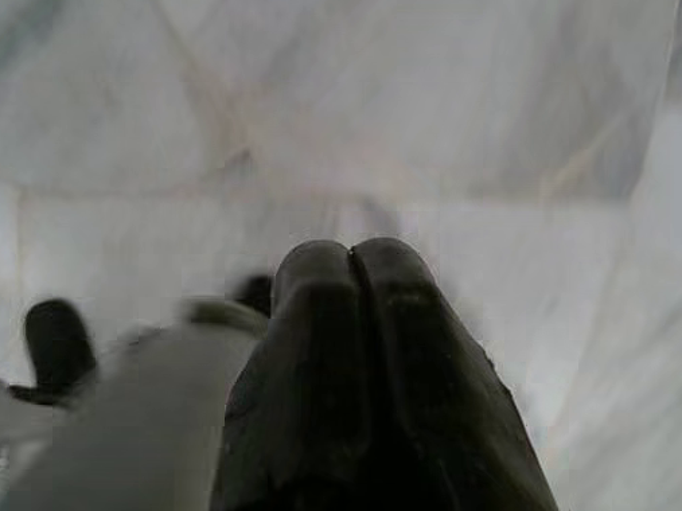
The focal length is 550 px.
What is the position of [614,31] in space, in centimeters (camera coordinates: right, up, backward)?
(34.6, 28.4, -69.5)

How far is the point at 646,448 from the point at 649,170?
34.9 cm

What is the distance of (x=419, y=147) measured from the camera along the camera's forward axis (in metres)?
0.670

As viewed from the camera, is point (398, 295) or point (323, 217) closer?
point (398, 295)

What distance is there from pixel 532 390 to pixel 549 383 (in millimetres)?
24

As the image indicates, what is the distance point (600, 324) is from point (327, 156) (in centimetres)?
40.0

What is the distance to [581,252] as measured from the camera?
69.7cm

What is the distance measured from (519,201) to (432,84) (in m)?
0.180

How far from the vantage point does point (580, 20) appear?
0.689 metres

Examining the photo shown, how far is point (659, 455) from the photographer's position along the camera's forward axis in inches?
28.33

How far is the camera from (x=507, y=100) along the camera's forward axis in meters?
0.679

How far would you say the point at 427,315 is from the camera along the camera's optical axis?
6.8 centimetres

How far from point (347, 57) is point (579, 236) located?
1.190 feet

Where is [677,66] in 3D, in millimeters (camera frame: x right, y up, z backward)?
(428, 242, -706)

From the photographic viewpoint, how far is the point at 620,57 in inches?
27.42

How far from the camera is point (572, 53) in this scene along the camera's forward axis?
68.8cm

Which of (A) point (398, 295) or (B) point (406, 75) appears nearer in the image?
(A) point (398, 295)

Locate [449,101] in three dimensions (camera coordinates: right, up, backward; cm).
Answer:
(13.4, 19.0, -67.2)

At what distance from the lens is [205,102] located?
644 mm

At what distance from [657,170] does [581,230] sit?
126mm
